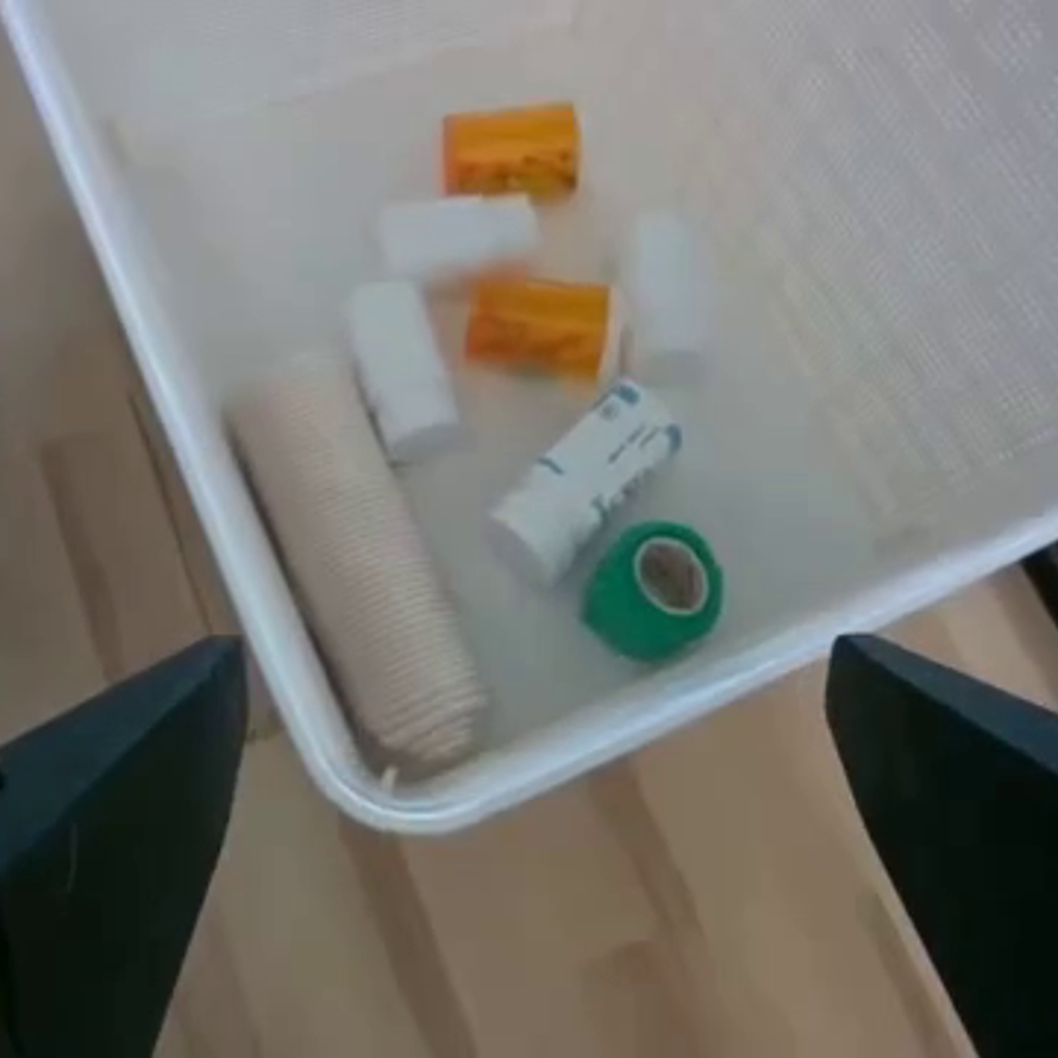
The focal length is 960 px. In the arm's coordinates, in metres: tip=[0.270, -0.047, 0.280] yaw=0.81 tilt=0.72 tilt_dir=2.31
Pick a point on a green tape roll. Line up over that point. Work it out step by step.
Green tape roll: pixel (653, 589)
Spot straight below the gripper: (499, 775)
Offset right in the picture ~ 0.077 m
Offset up in the picture ~ 0.091 m
Picture right, in the arm's axes = (cos(yaw), sin(yaw)) = (cos(0.81), sin(0.81)) = (0.689, 0.724)
Picture up, in the arm's axes = (-sin(yaw), cos(yaw)) = (-0.724, 0.689)
Move = offset right * picture right + offset up * picture up = 0.077 * (0.689, 0.724) + 0.091 * (-0.724, 0.689) = (-0.013, 0.118) m
Target = tip + move = (0.270, -0.047) + (-0.013, 0.118) = (0.257, 0.071) m
Length of the move = sqrt((-0.013)**2 + 0.118**2) = 0.119 m
Lined up to begin with (within 0.02 m)? 0.119 >= 0.02, so no
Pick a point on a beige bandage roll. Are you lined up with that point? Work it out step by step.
Beige bandage roll: pixel (360, 589)
Spot straight below the gripper: (499, 775)
Offset right in the picture ~ -0.039 m
Offset up in the picture ~ 0.084 m
Picture right, in the arm's axes = (cos(yaw), sin(yaw)) = (cos(0.81), sin(0.81)) = (0.689, 0.724)
Picture up, in the arm's axes = (-sin(yaw), cos(yaw)) = (-0.724, 0.689)
Move = offset right * picture right + offset up * picture up = -0.039 * (0.689, 0.724) + 0.084 * (-0.724, 0.689) = (-0.088, 0.030) m
Target = tip + move = (0.270, -0.047) + (-0.088, 0.030) = (0.182, -0.017) m
Length of the move = sqrt((-0.088)**2 + 0.030**2) = 0.093 m
Lined up (within 0.02 m)? 0.093 >= 0.02, so no
